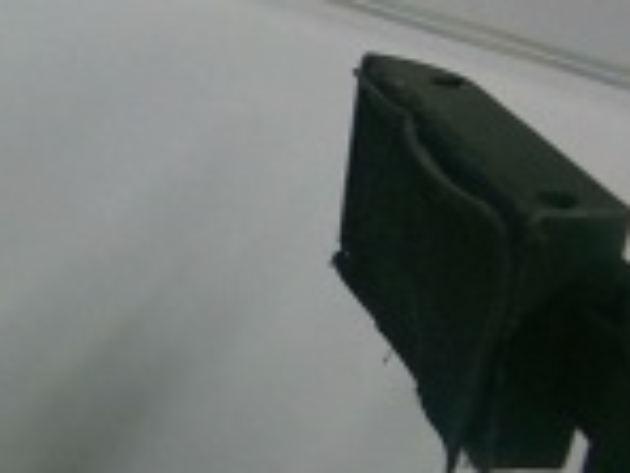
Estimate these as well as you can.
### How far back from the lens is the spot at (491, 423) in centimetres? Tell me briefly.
9.1 centimetres, roughly.

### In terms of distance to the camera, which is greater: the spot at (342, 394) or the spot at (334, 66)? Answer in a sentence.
The spot at (334, 66), it's more distant.

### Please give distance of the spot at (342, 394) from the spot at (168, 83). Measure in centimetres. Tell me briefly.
roughly 6.1 centimetres

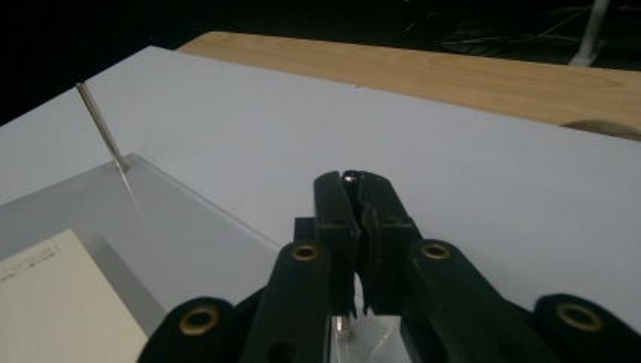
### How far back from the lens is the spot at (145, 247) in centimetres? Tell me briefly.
18.9 centimetres, roughly.

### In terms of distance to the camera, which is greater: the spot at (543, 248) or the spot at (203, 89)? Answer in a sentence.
The spot at (203, 89), it's more distant.

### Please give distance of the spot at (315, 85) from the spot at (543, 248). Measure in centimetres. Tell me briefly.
roughly 20.4 centimetres

